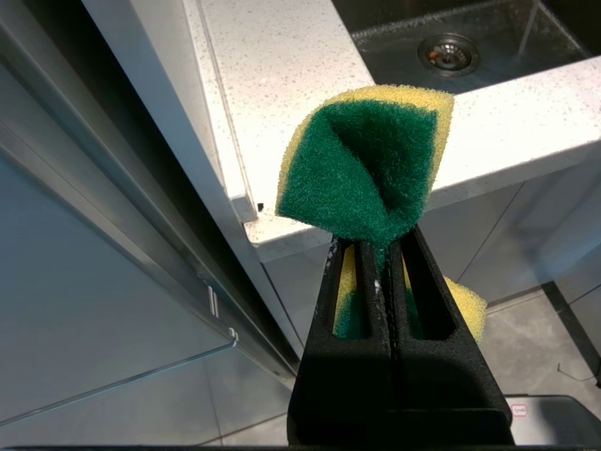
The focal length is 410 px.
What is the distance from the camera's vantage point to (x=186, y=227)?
0.32 m

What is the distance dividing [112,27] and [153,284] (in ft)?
0.57

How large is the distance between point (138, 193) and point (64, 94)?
81 mm

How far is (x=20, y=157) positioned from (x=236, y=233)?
7.19 inches

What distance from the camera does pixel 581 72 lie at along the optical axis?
0.41 metres

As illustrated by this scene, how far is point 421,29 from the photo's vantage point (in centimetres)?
79.4

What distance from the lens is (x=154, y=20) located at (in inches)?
8.63

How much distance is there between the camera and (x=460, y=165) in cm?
36.6

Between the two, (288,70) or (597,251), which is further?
(597,251)

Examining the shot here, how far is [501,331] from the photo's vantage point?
101.3 centimetres

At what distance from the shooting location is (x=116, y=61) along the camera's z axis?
225 mm

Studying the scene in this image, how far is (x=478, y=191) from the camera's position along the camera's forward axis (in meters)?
0.39

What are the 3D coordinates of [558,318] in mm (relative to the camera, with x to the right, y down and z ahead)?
(689, 248, 1014)

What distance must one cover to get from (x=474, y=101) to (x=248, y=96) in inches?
9.13

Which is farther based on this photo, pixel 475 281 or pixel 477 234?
pixel 475 281

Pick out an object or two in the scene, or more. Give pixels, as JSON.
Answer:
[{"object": "green-and-yellow sponge", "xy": [364, 163]}]

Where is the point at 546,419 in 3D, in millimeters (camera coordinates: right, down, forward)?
(496, 392, 763)

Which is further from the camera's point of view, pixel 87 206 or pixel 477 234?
pixel 477 234
